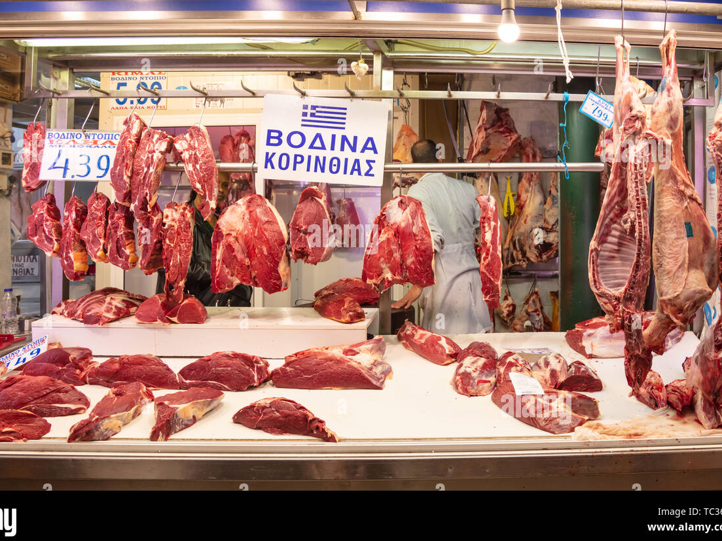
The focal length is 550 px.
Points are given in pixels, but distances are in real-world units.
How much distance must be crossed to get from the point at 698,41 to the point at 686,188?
1.16 meters

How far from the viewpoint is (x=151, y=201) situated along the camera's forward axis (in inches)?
139

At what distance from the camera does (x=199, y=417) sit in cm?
269

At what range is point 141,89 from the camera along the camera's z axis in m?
3.71

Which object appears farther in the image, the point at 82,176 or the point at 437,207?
the point at 437,207

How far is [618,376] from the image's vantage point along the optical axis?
3374mm

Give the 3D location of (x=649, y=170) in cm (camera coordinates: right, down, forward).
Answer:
(130, -45, 254)

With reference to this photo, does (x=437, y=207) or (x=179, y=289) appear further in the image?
(x=437, y=207)

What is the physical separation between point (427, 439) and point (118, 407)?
146 centimetres

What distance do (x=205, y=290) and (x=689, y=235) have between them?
471 cm

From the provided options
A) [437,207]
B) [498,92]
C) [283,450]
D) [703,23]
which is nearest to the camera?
[283,450]

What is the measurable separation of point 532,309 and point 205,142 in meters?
4.81

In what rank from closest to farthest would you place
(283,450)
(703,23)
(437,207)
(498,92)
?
(283,450) < (703,23) < (498,92) < (437,207)

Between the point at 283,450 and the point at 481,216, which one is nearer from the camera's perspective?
the point at 283,450

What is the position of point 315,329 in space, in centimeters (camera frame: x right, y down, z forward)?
(-30, 38, 357)

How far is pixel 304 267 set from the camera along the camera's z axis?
22.9 ft

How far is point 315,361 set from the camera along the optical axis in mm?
3177

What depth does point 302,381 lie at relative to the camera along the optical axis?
3.16m

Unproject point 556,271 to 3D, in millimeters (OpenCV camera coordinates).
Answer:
(2507, 8, 7231)

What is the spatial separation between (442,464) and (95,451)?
149 cm

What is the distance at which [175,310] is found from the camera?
3.65m

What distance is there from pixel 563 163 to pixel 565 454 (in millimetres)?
2062

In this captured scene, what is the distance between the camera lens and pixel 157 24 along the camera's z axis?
310 cm
